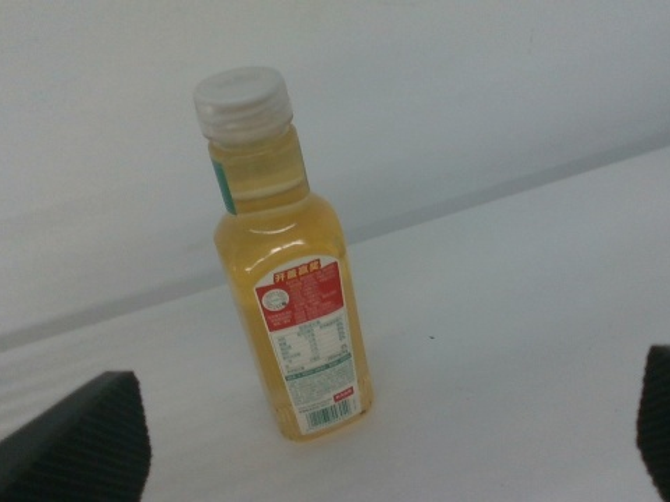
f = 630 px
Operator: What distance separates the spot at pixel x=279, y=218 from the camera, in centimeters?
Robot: 29.7 cm.
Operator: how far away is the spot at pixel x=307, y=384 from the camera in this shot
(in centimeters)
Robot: 34.2 cm.
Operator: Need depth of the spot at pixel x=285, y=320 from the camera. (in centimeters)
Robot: 31.5 cm.
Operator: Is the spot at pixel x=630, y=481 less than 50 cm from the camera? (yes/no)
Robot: Yes.
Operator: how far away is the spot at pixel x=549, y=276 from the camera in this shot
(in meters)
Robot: 0.460 m.
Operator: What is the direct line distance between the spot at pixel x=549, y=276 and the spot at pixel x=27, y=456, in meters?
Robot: 0.422 m.
